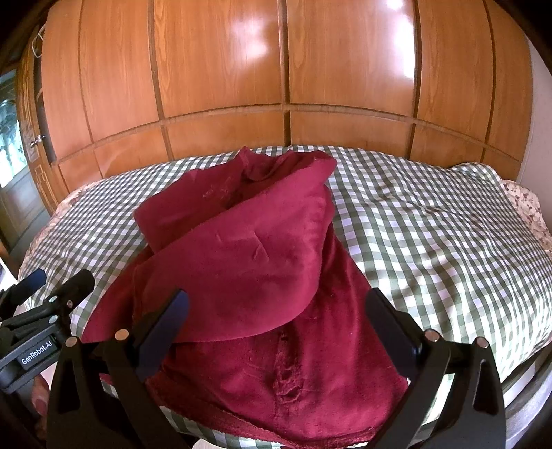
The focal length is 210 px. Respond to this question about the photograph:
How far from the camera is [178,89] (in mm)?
449

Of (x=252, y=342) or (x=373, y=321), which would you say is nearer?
(x=373, y=321)

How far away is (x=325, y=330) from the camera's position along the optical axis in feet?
0.530

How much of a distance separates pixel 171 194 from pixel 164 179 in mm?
150

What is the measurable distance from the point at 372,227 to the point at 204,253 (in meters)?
0.233

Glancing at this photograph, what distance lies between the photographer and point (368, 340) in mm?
151

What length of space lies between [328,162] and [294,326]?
14.2cm

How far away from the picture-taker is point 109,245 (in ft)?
0.912

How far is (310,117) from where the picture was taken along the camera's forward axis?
501 millimetres

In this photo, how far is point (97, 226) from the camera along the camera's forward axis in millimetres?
320

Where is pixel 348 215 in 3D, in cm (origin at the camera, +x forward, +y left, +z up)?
(31.2, -11.2, 2.6)

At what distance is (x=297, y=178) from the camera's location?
16.6 centimetres

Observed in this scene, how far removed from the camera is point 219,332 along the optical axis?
0.487 ft

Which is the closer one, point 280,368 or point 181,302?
point 181,302

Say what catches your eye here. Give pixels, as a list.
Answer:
- hem [310, 442]

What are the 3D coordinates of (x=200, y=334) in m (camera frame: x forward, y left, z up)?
(0.147, 0.059, -0.081)

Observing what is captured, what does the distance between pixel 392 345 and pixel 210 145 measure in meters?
0.625

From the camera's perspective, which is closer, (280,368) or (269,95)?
(280,368)
